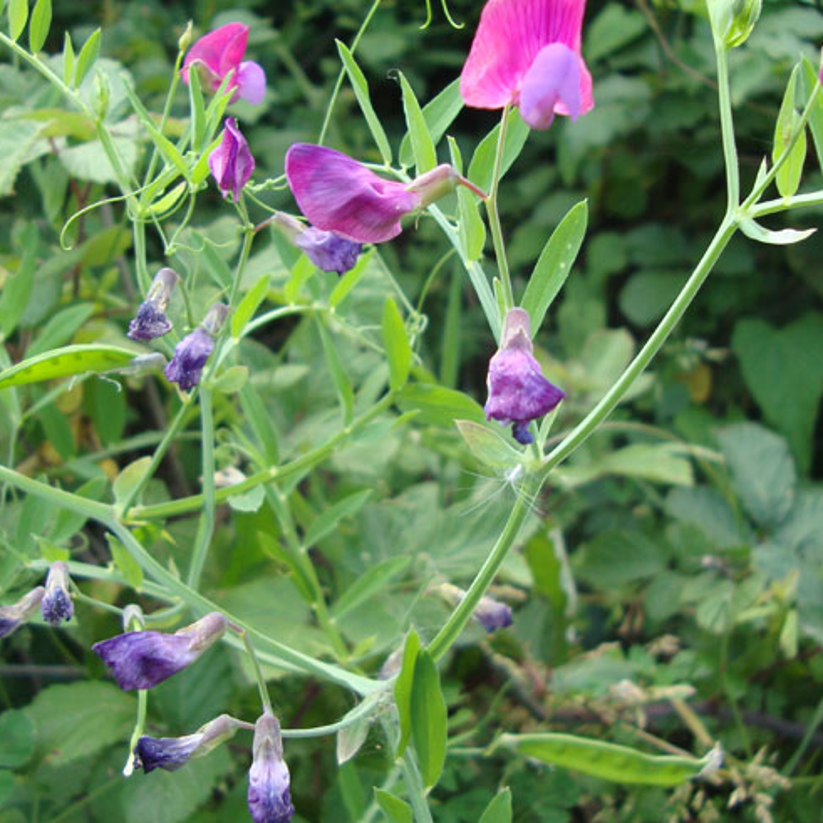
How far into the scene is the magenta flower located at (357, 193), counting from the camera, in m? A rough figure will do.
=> Estimated at 0.23 m.
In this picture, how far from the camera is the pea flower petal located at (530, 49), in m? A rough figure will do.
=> The pea flower petal located at (530, 49) sits about 0.25 m away.
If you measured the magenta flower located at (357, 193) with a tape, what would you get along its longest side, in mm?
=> I'd guess 23 mm.
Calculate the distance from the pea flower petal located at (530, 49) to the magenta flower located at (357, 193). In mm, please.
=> ~41 mm
